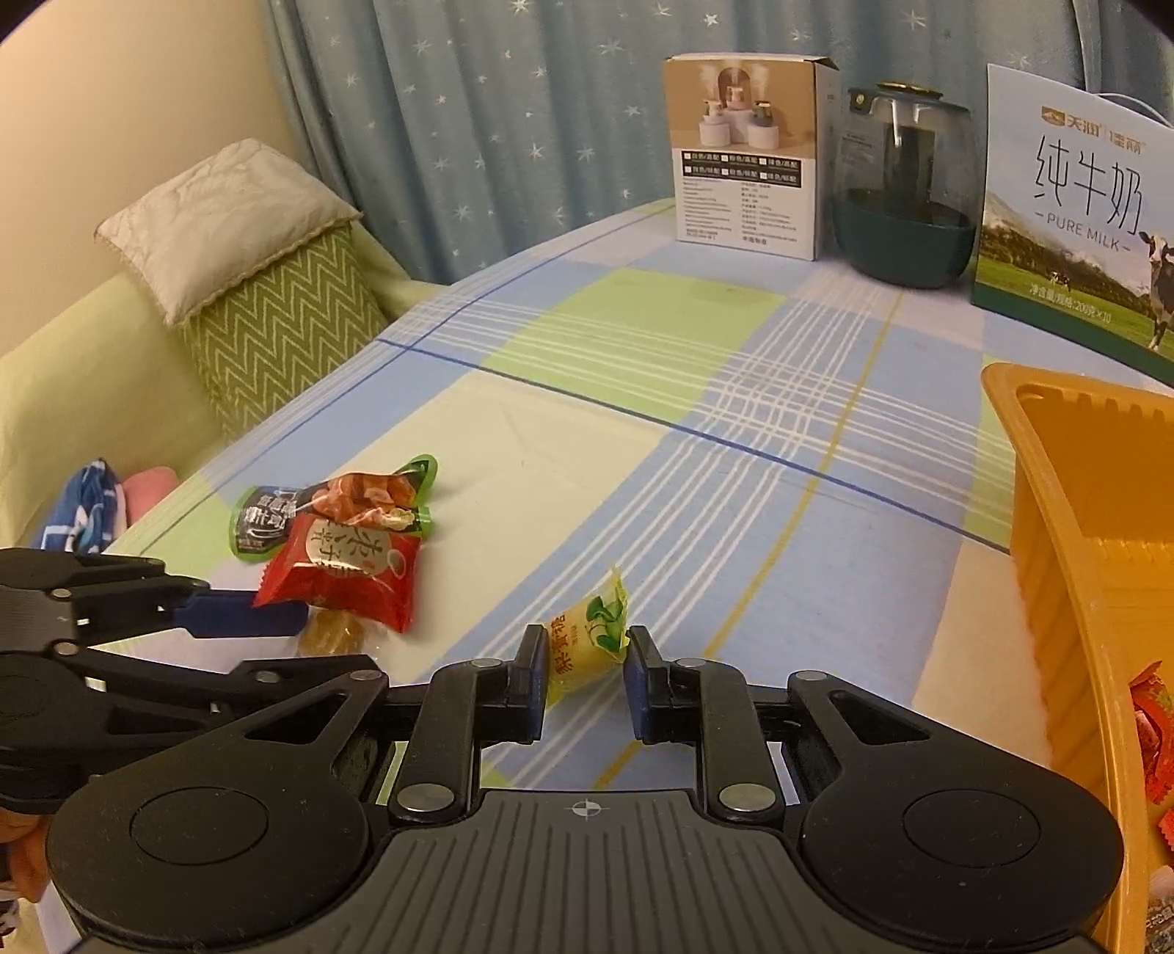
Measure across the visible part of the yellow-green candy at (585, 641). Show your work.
True span ≈ 2.0 cm
Opposite edges: (562, 612), (608, 671)
Span in the image = √((608 - 562)² + (671 - 612)²) = 75 px
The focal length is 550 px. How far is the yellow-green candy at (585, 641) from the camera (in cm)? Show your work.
Distance from the camera = focal length · true span / span in the image = 550 · 2.0 / 75 = 14.7 cm
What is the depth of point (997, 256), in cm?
29.6
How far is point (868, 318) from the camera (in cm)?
32.7
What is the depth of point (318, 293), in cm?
89.2
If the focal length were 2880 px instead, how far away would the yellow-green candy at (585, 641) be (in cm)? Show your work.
Distance from the camera = focal length · true span / span in the image = 2880 · 2.0 / 75 = 76.8 cm
